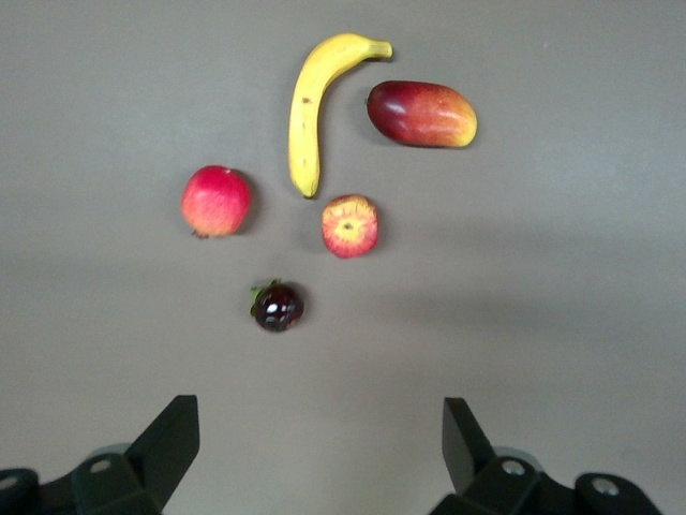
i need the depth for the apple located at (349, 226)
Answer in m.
About 0.447 m.
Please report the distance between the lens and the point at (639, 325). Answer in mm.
About 516 mm.
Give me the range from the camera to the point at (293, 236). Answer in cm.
About 51.6 cm.
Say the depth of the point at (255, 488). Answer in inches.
About 23.2 in.
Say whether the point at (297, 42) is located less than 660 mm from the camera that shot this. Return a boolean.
True
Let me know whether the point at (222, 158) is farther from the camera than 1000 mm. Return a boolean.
False
